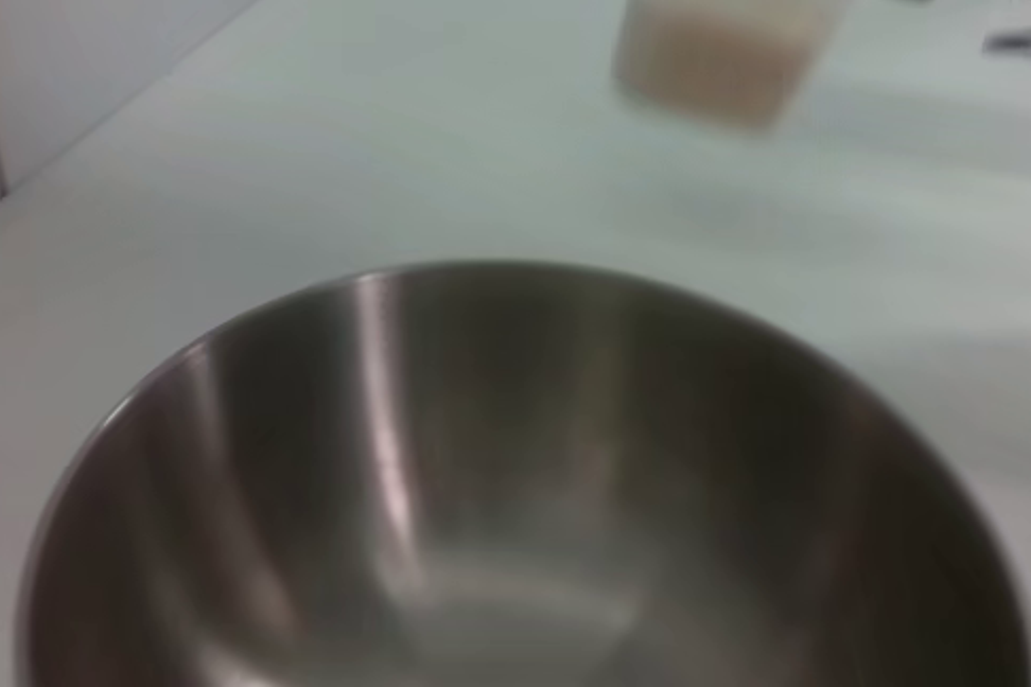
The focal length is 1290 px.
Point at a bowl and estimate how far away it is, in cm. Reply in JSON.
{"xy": [450, 473], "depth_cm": 39.1}
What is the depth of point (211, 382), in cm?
34.7
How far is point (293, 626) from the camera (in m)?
0.36
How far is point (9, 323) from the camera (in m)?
0.50
